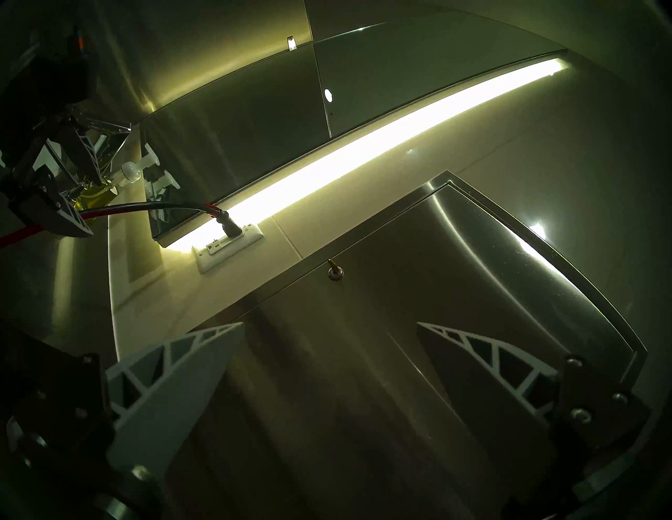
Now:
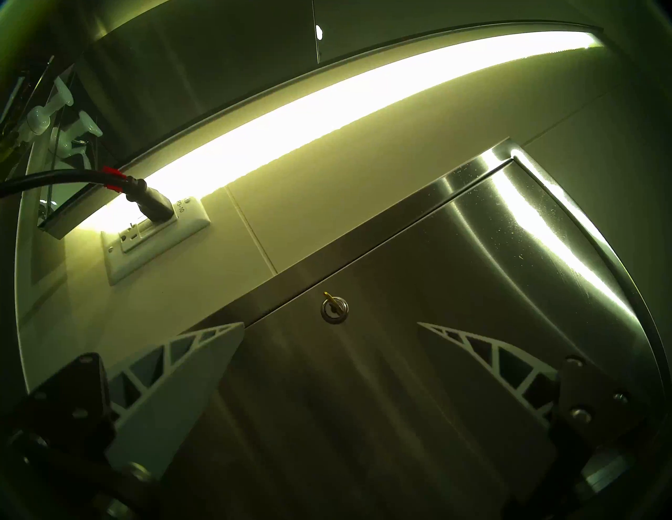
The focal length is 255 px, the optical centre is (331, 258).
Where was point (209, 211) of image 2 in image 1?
[262, 230]
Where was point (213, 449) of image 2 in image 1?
[265, 355]
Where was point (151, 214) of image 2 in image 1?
[228, 231]
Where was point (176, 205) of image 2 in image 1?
[242, 227]
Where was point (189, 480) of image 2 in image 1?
[248, 378]
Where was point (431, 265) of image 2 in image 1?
[391, 248]
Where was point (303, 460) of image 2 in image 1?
[318, 355]
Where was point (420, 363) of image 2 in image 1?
[385, 299]
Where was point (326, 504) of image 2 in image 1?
[332, 383]
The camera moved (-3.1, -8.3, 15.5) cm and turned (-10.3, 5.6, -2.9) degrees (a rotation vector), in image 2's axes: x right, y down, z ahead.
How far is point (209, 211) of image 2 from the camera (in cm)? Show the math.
Match in image 1: (262, 230)
Lens distortion: small
With the camera's turn undone = (262, 230) rotated by (10.3, -5.6, 2.9) degrees = (234, 176)
Shift in y = 176 − 211 = -35 px
Pixels from centre = 176 − 258 = -82 px
Depth = (focal length × move down − pixels from centre × move ahead) ÷ shift = (255 × (-8.3) − (-82) × 15.5) ÷ (-35) = (-2116.5 − (-1271)) ÷ (-35) = -845.5 ÷ (-35) = 24.2 cm
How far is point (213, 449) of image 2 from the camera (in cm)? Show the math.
Match in image 1: (265, 355)
Lens distortion: too large to triangulate
Depth by eye ≈ 17.0 cm
